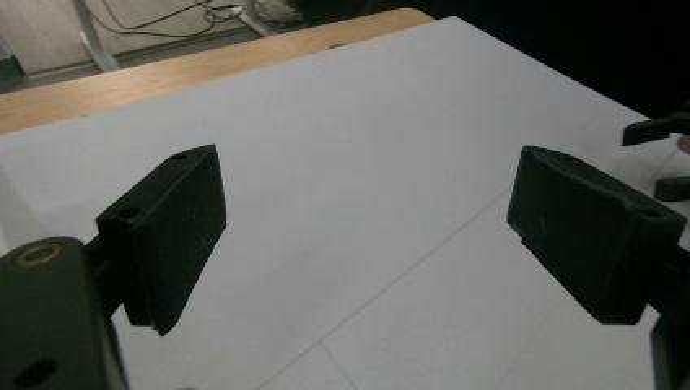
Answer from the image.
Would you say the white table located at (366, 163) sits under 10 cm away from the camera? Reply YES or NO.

NO

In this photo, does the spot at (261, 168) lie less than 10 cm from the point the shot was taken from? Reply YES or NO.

NO

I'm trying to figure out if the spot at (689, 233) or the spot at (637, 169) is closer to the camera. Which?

The spot at (689, 233), it seems.

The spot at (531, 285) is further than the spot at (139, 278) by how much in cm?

Roughly 21.2 cm farther from the camera.

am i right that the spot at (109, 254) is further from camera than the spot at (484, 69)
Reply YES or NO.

NO

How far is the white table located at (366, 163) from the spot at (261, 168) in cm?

It's about 10.0 cm.

